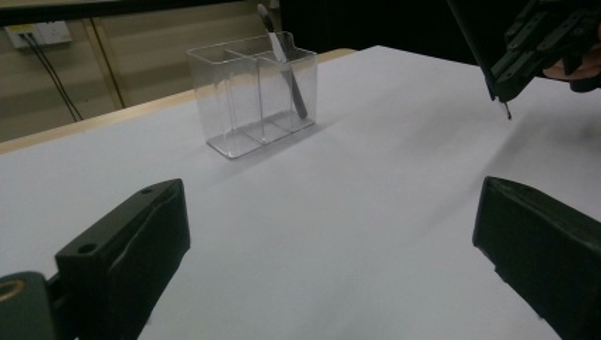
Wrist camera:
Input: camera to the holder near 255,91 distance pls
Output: That's 299 millimeters.
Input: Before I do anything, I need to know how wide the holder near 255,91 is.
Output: Close to 130 millimeters.
